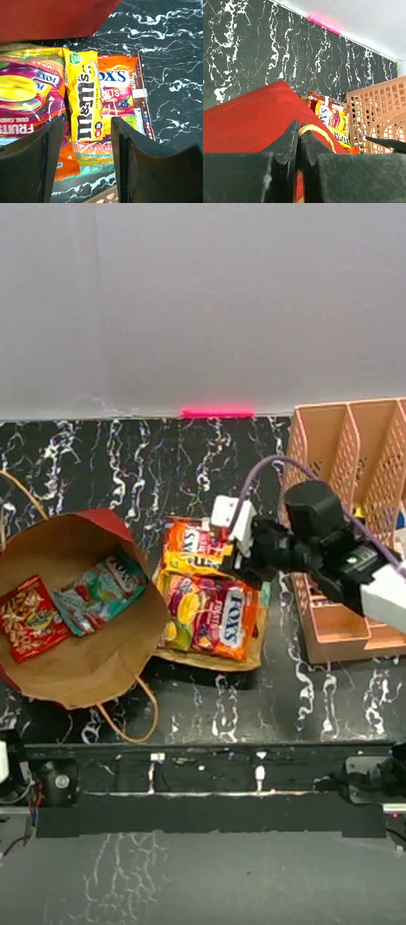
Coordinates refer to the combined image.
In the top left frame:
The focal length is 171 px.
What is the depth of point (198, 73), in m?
0.429
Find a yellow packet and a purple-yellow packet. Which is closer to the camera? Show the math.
Yellow packet: at (84, 104), depth ≈ 20.9 cm
Purple-yellow packet: at (7, 104), depth ≈ 18.7 cm
Depths: 18.7 < 20.9
Closer to the camera: purple-yellow packet
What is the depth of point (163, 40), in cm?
41.0
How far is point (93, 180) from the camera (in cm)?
29.9
